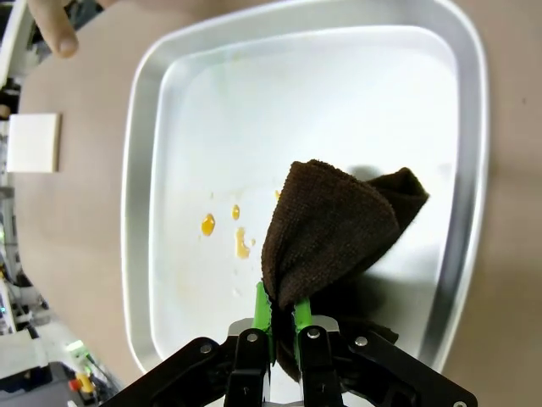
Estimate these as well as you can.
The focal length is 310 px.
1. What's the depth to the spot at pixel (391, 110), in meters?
0.176 m
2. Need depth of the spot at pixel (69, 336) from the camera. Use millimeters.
698 mm
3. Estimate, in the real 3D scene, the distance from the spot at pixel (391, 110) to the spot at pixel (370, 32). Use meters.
0.057 m
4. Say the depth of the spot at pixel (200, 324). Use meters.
0.278 m
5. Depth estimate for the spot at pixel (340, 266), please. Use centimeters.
12.5 cm
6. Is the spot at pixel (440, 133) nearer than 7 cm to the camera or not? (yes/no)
no
